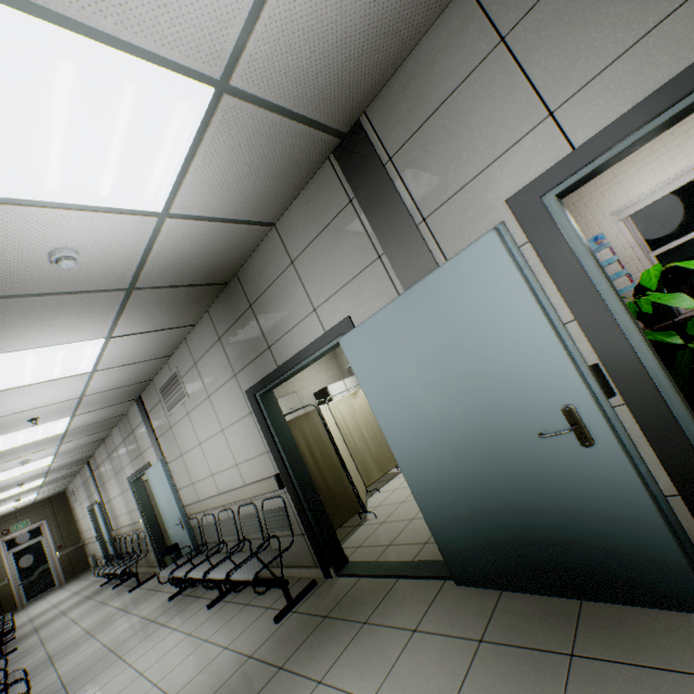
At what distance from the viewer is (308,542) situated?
3.82 m

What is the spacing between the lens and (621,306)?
1.71m

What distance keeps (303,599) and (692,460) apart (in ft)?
11.2

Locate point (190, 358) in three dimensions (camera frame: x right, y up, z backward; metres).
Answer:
(-2.16, -0.16, -4.79)

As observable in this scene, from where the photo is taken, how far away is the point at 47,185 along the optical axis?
1.85 metres

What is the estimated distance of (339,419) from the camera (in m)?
5.99

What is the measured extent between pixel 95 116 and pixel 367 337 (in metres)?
1.94

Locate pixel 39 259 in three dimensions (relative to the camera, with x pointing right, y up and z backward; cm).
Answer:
(-203, 58, -230)

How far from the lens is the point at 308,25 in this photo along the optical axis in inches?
66.6

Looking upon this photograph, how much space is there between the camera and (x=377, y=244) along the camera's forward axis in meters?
2.53

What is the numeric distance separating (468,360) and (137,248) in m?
2.52

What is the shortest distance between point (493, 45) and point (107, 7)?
1790mm

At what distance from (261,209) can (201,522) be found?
5.16 m

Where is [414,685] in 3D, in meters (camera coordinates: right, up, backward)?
(0.38, -1.89, -1.94)

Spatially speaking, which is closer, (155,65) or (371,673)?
(155,65)

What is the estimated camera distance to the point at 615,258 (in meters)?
5.56

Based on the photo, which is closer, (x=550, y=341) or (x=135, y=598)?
(x=550, y=341)

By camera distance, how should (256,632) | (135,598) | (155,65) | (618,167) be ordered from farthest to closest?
(135,598), (618,167), (256,632), (155,65)

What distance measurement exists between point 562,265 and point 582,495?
3.94ft

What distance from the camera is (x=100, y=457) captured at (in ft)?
30.4

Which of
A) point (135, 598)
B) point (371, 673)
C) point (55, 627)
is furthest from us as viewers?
point (55, 627)

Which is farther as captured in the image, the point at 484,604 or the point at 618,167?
the point at 618,167

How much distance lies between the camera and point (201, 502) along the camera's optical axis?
5.40 meters
